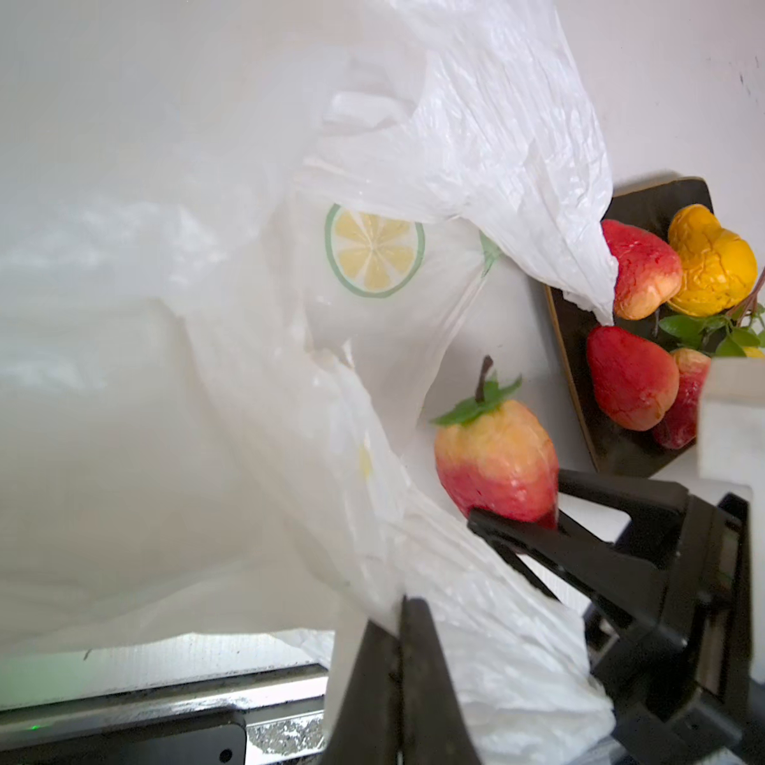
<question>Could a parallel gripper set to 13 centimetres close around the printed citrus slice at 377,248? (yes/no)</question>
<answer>Yes.</answer>
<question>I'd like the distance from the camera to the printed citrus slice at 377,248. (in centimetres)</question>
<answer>26.5 centimetres.</answer>
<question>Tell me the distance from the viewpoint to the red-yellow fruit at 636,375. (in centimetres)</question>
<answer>31.4 centimetres.</answer>
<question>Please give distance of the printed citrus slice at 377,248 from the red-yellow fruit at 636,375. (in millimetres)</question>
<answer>208 millimetres.</answer>
